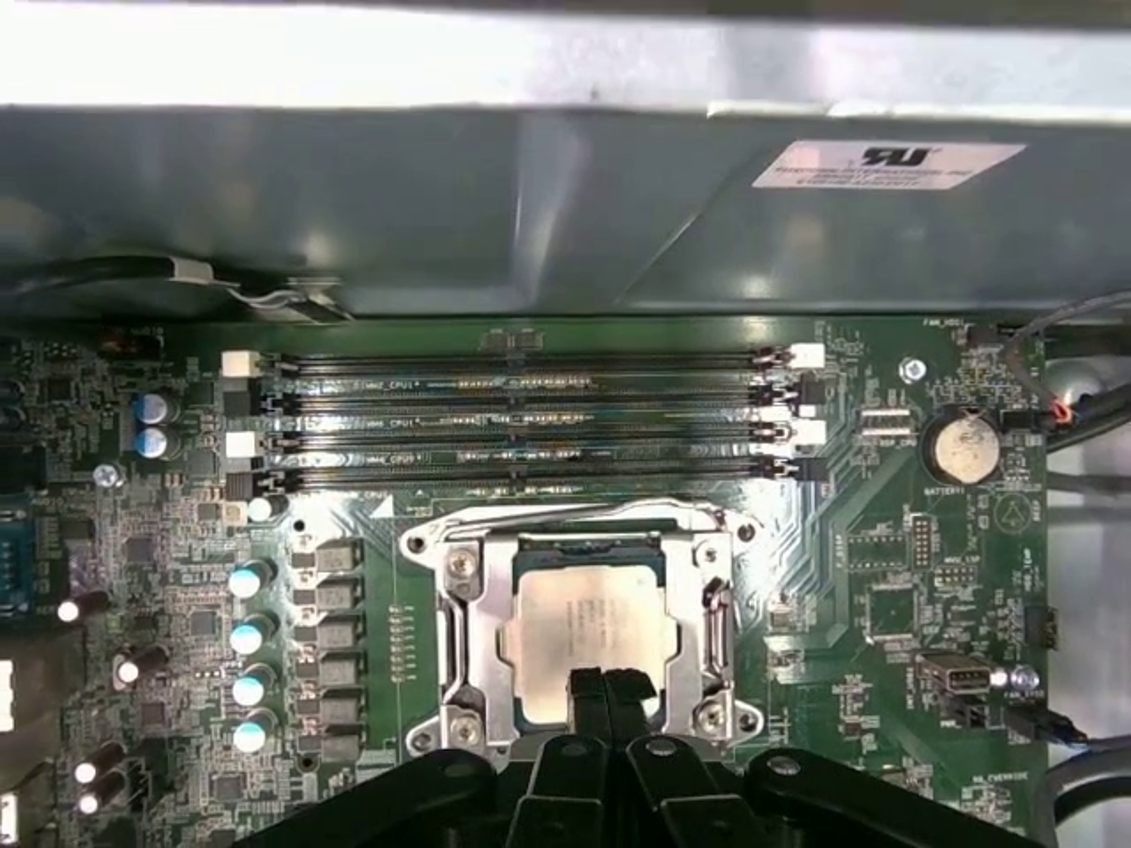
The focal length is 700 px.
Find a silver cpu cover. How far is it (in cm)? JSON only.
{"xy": [548, 590], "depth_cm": 19.1}
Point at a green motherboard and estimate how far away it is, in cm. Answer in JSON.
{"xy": [195, 451], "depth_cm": 19.0}
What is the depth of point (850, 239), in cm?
12.9
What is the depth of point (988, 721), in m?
0.211
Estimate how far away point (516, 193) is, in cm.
10.5
